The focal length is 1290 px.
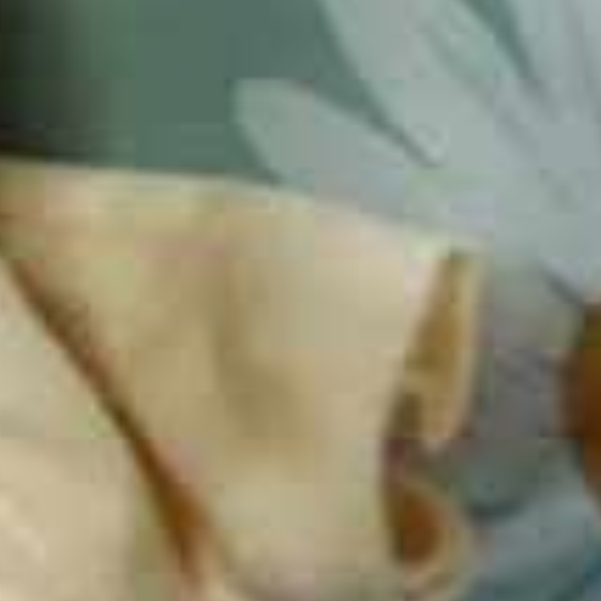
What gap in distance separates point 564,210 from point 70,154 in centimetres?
5.6

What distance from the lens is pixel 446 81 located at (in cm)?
12.5

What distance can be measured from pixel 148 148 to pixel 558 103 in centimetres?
4.5

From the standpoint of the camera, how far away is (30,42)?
0.147 m

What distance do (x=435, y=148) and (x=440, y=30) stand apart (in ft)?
0.040

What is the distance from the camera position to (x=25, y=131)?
15.0 cm

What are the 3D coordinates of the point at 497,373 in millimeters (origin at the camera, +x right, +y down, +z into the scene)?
(20, 8, 135)

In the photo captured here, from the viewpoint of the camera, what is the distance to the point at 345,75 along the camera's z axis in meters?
0.131

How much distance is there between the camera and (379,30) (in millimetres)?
127

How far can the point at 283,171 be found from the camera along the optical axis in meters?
0.142

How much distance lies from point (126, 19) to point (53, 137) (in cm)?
1.6

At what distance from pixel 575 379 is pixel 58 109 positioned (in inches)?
2.53

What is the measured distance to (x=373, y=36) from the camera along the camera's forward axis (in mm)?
127

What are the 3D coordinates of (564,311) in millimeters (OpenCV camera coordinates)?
(26, 1, 132)

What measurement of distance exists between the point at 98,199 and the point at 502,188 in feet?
0.144

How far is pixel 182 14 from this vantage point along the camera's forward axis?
0.138 metres

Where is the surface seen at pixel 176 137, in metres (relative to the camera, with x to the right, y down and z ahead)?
(-0.014, -0.018, 0.147)

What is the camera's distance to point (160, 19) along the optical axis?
14.0cm
